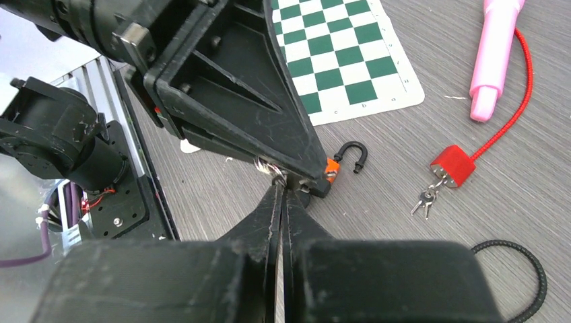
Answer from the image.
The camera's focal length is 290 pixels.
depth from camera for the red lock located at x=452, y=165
29 cm

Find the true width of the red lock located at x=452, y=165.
4 cm

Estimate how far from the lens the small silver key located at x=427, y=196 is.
30 cm

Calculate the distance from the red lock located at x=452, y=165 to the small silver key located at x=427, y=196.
4 cm

